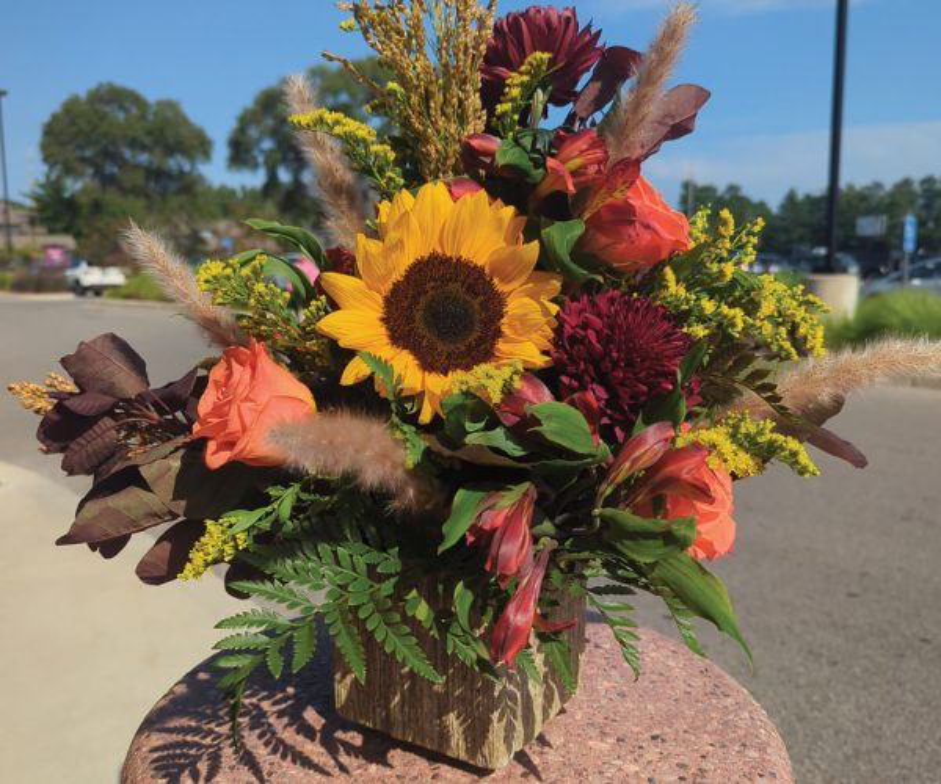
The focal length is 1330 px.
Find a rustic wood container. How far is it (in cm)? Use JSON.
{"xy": [458, 700], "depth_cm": 77.8}
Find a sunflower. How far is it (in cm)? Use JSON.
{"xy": [443, 292], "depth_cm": 68.9}
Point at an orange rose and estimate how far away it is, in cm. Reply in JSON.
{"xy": [248, 406], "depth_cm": 64.8}
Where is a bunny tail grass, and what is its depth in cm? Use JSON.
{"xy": [328, 168], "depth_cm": 77.2}
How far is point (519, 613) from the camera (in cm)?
64.2
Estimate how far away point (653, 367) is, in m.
0.658
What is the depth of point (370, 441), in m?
0.632
